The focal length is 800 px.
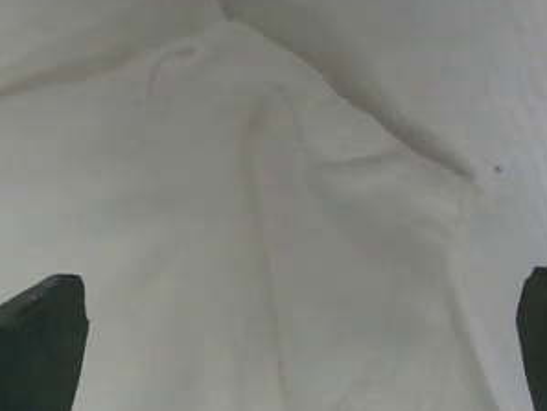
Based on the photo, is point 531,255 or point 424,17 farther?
point 531,255

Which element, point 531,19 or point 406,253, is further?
point 406,253

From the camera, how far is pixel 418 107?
224 millimetres

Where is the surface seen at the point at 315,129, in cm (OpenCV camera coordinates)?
(1.3, -2.2, 23.1)

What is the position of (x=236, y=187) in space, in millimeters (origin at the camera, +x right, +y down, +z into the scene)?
(-11, -6, 241)

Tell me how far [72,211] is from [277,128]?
70 mm

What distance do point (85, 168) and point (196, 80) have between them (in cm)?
4.5

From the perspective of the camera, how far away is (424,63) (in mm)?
219

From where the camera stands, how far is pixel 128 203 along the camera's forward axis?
0.25 metres

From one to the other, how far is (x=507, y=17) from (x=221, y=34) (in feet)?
0.26

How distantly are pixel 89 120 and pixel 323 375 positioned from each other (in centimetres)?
11.3

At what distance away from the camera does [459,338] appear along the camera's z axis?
0.26 meters

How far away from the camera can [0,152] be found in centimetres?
24.4

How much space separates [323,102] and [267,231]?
4.5 cm

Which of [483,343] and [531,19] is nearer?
[531,19]

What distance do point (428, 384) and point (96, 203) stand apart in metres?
0.12

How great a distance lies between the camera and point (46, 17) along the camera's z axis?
225mm

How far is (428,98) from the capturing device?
0.731ft

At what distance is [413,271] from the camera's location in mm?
247

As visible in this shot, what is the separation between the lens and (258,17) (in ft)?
0.72

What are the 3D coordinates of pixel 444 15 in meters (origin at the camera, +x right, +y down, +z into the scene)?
(0.047, -0.051, 0.212)
